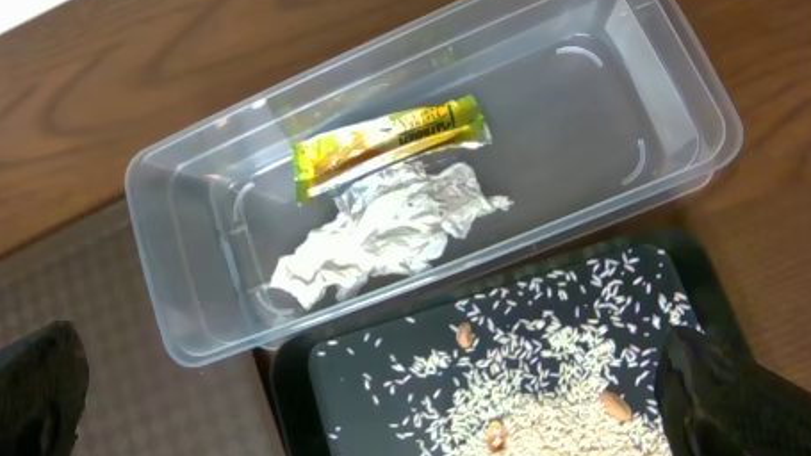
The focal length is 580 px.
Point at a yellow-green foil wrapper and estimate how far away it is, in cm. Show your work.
Location: (387, 138)
Edges: (294, 173), (482, 113)
Span in the image = √((482 − 294)² + (173 − 113)²) = 197 px
True span ≈ 13.4 cm
Depth = focal length × true span ÷ span in the image = 580 × 13.4 ÷ 197 = 39.5 cm
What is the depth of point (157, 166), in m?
0.36
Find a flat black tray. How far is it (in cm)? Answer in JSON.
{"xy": [332, 398], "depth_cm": 39.6}
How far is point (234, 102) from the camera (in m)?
0.46
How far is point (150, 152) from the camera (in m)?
0.35
